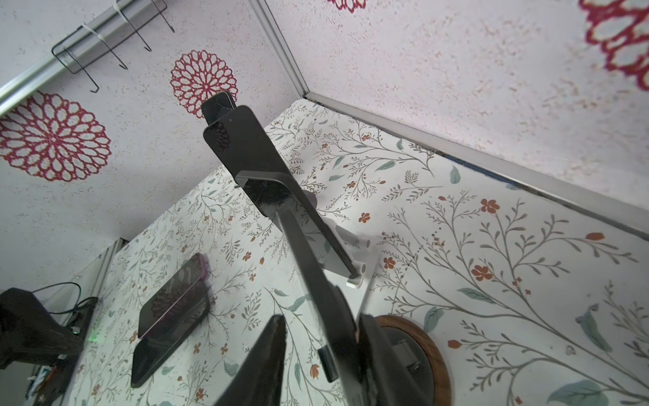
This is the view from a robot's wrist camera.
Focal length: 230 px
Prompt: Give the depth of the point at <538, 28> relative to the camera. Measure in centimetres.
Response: The depth is 19.9 centimetres.

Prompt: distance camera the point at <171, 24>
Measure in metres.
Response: 0.547 metres from the camera.

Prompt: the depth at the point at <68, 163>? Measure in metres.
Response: 0.579 metres, roughly.

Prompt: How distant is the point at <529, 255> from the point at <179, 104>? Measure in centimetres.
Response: Around 79.1 centimetres, point to point.

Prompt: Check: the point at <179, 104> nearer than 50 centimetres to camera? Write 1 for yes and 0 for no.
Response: 0

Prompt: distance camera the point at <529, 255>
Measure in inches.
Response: About 8.5 inches.

